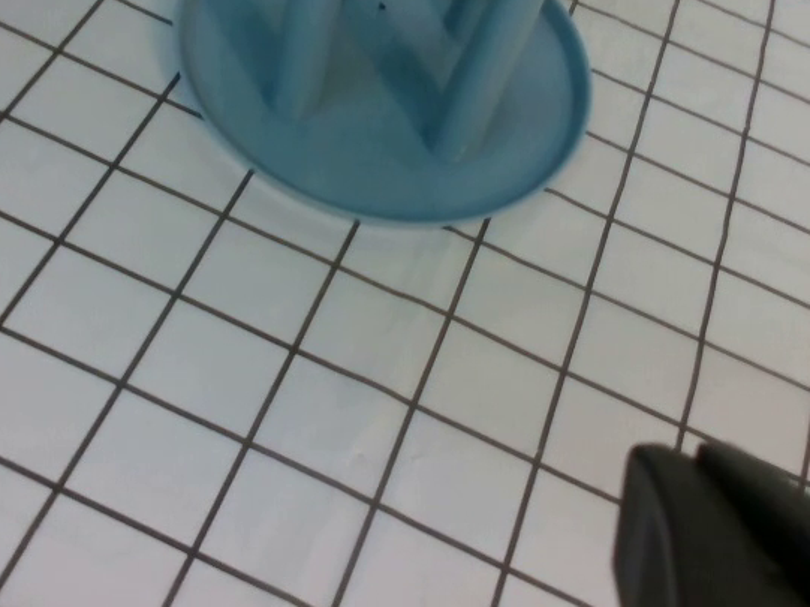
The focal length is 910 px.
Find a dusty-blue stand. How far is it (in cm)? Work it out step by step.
Position in the image: (402, 90)
Edges: (180, 36), (589, 74)
Size in the image = sqrt((589 - 180)^2 + (74 - 36)^2) = 411 px
Actual size: about 18.6 cm
Depth = focal length * actual size / size in the image = 910 * 18.6 / 411 = 41.2 cm
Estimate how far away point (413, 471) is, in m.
0.320
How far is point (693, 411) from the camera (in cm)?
35.3
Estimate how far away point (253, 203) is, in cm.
36.4
